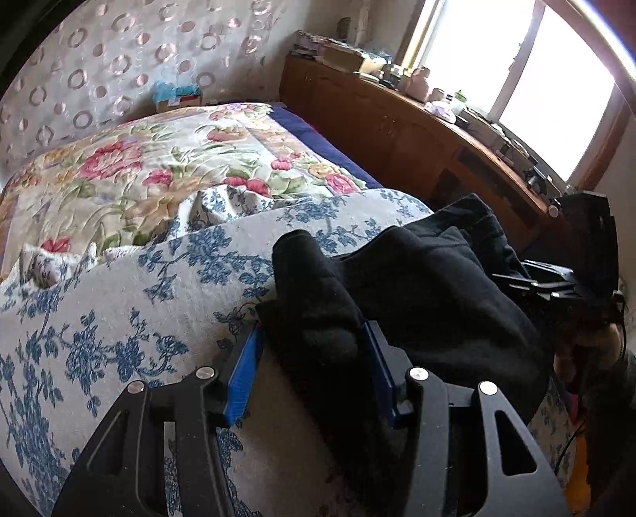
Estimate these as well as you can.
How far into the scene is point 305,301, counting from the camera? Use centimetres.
11.7 cm
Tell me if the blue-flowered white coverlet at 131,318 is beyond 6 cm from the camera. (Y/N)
Y
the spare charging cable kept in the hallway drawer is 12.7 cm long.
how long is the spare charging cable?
the spare charging cable is 12.7 cm long.
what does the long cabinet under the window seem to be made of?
it looks like it's made of brown wood.
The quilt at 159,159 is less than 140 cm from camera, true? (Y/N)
Y
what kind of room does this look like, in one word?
bedroom
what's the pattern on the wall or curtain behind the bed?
it has rows of rings and dots on a pale background.
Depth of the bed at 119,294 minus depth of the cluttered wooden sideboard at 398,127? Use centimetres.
-96.3 cm
